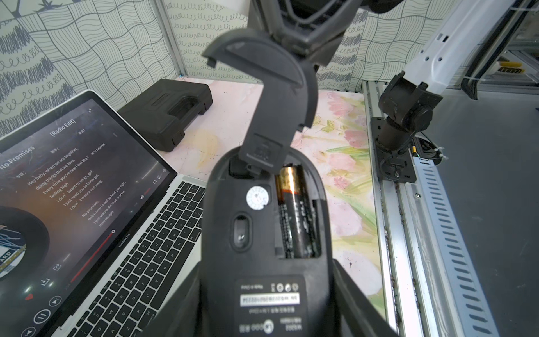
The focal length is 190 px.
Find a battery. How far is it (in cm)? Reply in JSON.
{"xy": [292, 198], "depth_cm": 8.6}
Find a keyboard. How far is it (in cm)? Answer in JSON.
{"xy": [128, 303], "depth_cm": 27.7}
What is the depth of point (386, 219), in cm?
34.9
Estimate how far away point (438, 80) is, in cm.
31.0
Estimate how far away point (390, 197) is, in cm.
37.4
